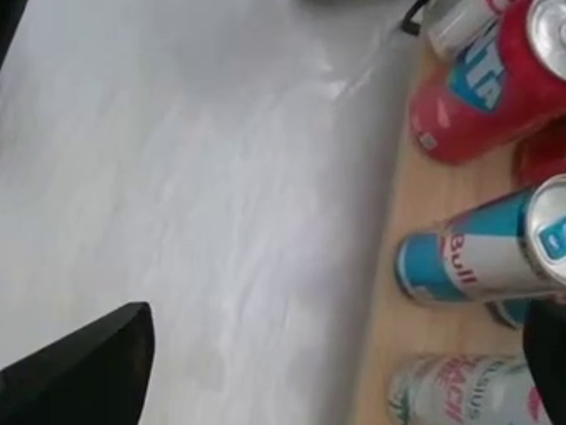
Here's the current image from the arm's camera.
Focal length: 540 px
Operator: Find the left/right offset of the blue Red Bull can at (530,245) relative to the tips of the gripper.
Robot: 0.094 m to the right
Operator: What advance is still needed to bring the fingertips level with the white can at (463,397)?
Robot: 0.124 m
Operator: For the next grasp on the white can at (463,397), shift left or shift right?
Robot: Right
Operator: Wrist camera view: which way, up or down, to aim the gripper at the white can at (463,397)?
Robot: Down
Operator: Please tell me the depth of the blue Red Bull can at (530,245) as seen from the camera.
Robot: 0.230 m
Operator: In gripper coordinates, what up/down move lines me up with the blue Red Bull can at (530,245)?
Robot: 0.024 m down
